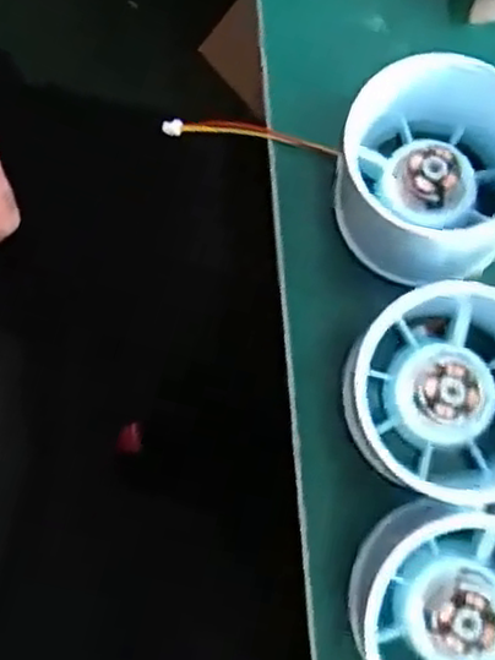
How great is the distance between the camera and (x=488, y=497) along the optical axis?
20.3cm

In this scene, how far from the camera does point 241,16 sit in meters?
0.895

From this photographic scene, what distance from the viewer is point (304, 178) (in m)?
0.270

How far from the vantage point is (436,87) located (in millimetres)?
230

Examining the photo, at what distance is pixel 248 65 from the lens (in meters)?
0.957
